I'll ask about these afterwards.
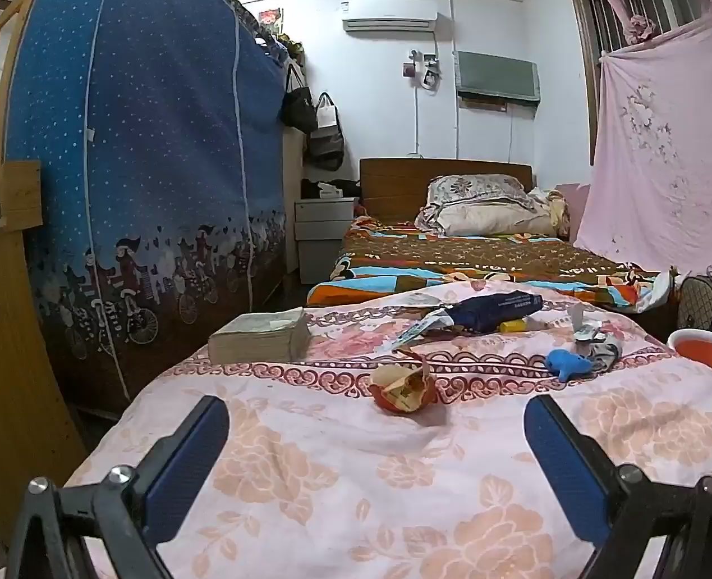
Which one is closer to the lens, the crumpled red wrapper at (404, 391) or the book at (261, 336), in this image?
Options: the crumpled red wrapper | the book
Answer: the crumpled red wrapper
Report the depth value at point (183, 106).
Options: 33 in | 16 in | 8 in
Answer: 33 in
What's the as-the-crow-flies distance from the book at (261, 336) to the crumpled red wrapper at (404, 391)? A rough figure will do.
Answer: 6 in
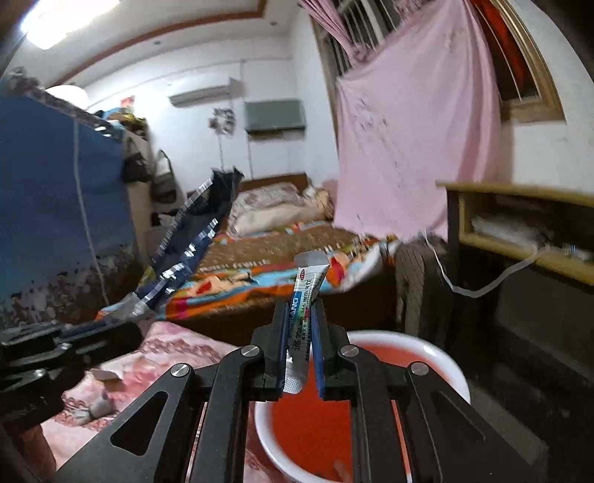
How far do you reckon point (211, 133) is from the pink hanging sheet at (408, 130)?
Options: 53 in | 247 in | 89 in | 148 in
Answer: 89 in
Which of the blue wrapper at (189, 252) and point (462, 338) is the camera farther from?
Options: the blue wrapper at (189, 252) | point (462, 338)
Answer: point (462, 338)
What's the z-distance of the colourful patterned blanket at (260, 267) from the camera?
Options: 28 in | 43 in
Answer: 43 in
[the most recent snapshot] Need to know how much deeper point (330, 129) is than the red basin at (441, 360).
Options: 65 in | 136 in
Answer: 65 in
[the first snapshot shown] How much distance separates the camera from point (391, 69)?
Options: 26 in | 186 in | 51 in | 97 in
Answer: 97 in
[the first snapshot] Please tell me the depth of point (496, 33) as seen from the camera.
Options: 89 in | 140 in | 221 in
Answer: 89 in
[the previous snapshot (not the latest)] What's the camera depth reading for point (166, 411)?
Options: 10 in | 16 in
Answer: 10 in
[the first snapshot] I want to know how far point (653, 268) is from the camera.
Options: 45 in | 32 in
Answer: 45 in
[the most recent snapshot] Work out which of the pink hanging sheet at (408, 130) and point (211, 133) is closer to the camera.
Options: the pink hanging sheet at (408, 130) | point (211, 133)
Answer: the pink hanging sheet at (408, 130)
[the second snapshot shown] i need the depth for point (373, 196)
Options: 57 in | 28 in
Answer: 57 in
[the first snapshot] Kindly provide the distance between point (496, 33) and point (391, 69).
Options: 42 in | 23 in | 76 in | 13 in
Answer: 42 in
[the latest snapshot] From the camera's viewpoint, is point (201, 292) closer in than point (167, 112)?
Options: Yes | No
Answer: Yes
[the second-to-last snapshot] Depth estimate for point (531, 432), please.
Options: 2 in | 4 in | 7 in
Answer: 4 in
